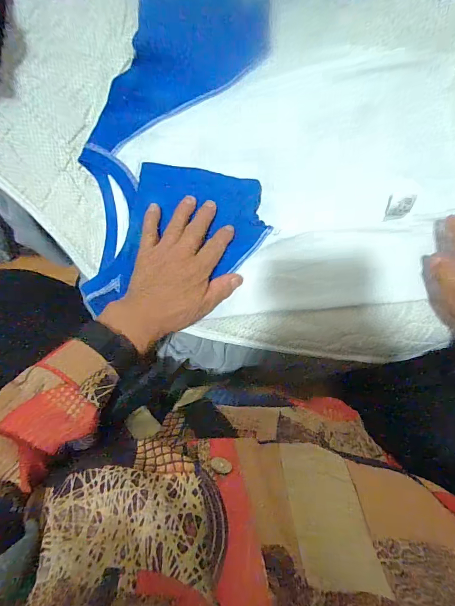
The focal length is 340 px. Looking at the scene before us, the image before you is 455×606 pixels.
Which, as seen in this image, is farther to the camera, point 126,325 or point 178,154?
point 178,154

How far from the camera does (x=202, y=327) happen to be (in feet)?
1.285

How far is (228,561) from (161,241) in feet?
0.974

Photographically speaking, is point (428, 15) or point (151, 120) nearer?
point (151, 120)

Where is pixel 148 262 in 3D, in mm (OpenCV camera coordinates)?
(-82, -40, 364)

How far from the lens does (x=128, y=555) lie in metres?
0.174

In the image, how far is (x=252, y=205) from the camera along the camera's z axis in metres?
0.404

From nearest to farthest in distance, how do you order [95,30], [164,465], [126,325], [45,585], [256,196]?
[45,585], [164,465], [126,325], [256,196], [95,30]

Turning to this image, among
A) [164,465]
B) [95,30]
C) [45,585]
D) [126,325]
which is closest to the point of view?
[45,585]

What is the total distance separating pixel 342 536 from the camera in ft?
0.597

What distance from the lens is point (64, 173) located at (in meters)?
0.432

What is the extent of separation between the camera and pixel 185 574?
0.511ft

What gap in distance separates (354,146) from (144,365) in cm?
35.4

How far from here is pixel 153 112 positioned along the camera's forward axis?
423 millimetres

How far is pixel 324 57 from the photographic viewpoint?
441 mm

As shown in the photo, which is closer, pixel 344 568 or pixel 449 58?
pixel 344 568

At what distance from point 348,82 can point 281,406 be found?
0.390m

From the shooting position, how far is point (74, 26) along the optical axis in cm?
45.0

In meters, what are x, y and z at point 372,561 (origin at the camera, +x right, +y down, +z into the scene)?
(0.078, 0.140, 0.171)

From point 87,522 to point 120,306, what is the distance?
7.39 inches

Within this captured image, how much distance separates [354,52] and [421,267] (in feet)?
0.884

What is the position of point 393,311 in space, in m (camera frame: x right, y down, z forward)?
(0.199, 0.013, 0.412)

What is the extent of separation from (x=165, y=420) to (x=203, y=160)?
297 millimetres
